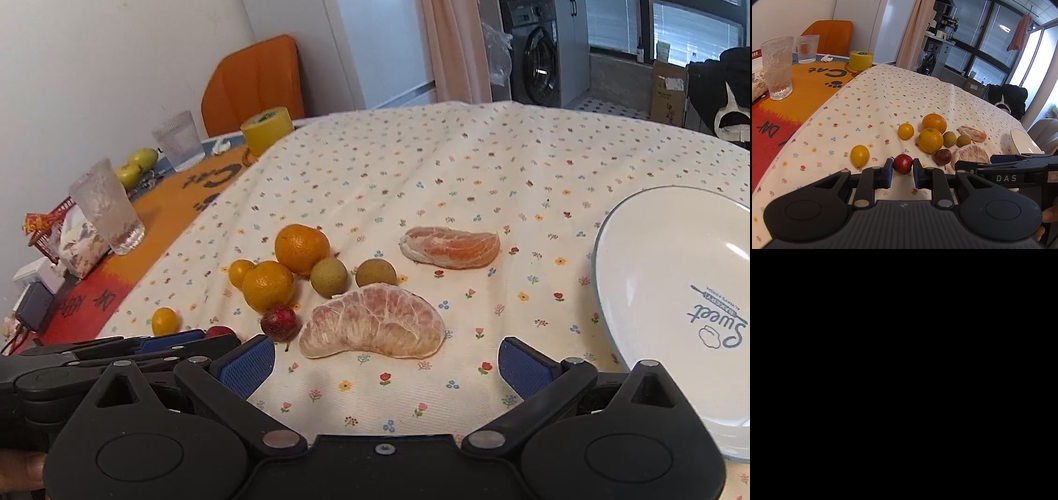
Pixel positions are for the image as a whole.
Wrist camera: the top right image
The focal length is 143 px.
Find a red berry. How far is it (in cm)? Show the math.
Location: (903, 163)
Opposite edges: (899, 174), (906, 154)
Span in pixels = √((906 − 899)² + (174 − 154)²) = 21 px
True span ≈ 2.2 cm
Depth = focal length × true span ÷ span in pixels = 143 × 2.2 ÷ 21 = 15.0 cm
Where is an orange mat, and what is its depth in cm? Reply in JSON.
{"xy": [809, 82], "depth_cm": 28.8}
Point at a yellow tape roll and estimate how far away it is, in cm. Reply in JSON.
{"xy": [860, 60], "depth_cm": 39.0}
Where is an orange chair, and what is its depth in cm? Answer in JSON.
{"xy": [832, 36], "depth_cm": 76.4}
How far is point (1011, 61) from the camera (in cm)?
188.3
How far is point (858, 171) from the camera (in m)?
0.165
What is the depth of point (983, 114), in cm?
41.3
